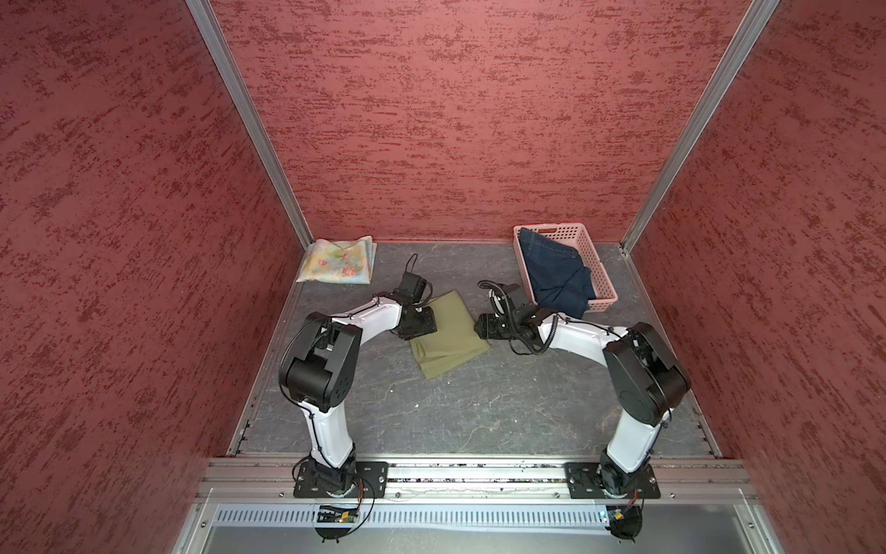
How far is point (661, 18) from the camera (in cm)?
74.5
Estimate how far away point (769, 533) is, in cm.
70.7
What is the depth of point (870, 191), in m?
0.545
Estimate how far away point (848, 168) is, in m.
0.578
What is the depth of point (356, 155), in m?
1.000
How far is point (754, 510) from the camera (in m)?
0.736
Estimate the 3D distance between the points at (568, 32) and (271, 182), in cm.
91.1
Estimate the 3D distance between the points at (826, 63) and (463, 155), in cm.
75.8
